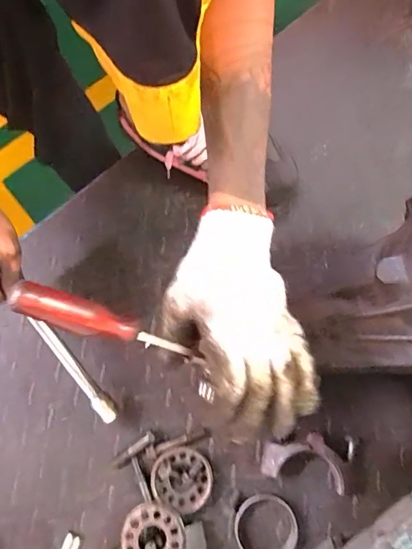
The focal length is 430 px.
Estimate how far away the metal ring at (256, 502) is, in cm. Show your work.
Edge pixels: (232, 521), (298, 520)
Actual size ~ 7.1 cm
Size in pixels = sqrt((298 - 232)**2 + (521 - 520)**2) = 66 px
Distance from the camera = focal length * actual size / size in pixels = 430 * 7.1 / 66 = 46.3 cm
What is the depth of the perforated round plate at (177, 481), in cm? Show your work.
Edge pixels: (181, 446), (181, 515)
Actual size ~ 7.9 cm
Size in pixels = 515 - 446 = 69 px
Distance from the camera = focal length * actual size / size in pixels = 430 * 7.9 / 69 = 49.2 cm
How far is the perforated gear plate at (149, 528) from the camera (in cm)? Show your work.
Edge pixels: (120, 533), (185, 533)
Actual size ~ 7.0 cm
Size in pixels = 185 - 120 = 65 px
Distance from the camera = focal length * actual size / size in pixels = 430 * 7.0 / 65 = 46.3 cm
